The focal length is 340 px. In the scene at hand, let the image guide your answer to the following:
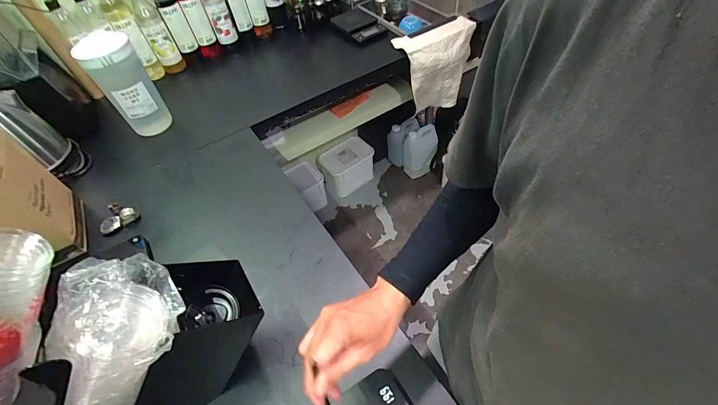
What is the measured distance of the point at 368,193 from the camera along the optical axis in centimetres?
195.2

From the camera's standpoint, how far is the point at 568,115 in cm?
20.1

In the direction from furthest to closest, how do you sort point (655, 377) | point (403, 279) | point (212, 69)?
point (212, 69) → point (403, 279) → point (655, 377)

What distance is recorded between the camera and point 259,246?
68.2 centimetres

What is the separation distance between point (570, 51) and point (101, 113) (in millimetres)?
1218

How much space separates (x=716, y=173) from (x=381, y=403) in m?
0.447

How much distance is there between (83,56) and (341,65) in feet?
2.330

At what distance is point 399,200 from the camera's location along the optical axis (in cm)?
190.0

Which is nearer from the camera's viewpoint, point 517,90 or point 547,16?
point 547,16

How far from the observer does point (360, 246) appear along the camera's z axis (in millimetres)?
1699

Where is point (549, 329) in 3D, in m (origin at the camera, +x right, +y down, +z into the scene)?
(0.138, 0.092, 0.247)

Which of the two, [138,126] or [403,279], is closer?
[403,279]

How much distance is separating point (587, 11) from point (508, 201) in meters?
0.138

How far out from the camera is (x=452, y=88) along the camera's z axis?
129.0cm

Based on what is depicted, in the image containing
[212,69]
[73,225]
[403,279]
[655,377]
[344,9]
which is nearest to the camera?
[655,377]

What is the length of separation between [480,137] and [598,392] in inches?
8.54

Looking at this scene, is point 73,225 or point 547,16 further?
point 73,225

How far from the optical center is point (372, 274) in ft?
5.308

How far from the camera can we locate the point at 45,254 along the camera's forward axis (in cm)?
30.3

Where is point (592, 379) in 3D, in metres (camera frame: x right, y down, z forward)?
(0.155, 0.118, 0.226)

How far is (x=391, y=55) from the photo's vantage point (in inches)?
43.08

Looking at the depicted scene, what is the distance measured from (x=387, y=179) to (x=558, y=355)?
5.871 ft

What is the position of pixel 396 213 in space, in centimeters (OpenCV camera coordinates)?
(20.2, 5.9, 182.3)
